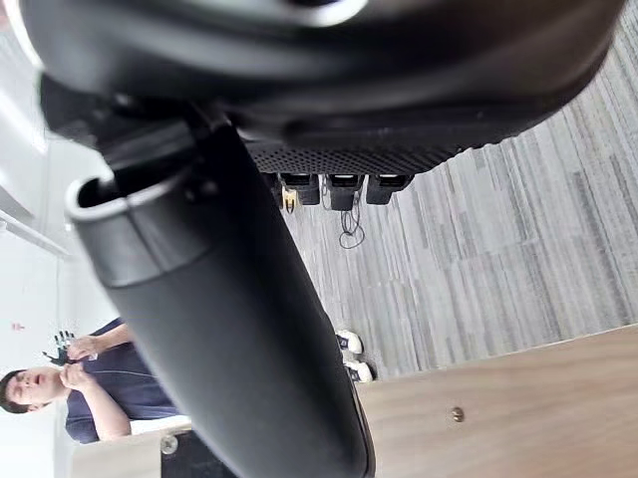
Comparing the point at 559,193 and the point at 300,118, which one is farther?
the point at 559,193

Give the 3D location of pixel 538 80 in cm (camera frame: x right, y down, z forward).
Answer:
(3.5, -2.6, 4.9)

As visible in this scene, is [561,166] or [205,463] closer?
[205,463]

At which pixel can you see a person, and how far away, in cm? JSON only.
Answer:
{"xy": [99, 399], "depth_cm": 109.6}

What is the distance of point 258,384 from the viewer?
54mm

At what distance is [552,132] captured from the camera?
770mm

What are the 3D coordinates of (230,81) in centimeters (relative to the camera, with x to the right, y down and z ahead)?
(-1.4, -2.4, 4.5)

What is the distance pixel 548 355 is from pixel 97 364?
1.458 meters

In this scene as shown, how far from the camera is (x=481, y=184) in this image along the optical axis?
97.4 centimetres

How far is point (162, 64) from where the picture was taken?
43mm

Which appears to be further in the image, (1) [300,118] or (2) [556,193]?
(2) [556,193]

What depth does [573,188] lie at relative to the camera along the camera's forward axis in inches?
28.89

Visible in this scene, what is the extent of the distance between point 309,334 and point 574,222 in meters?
0.918

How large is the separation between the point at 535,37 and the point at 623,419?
241mm

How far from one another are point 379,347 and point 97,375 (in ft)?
4.450

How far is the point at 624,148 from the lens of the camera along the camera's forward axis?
2.111ft

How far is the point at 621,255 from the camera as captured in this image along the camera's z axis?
655mm

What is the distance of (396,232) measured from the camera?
1.511m
